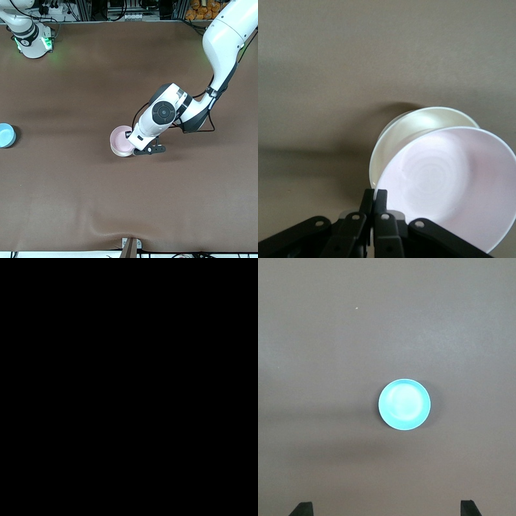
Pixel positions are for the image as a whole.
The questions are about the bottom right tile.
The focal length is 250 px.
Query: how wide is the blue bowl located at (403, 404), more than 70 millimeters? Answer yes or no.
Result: yes
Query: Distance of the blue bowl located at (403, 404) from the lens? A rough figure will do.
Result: Around 60 centimeters.
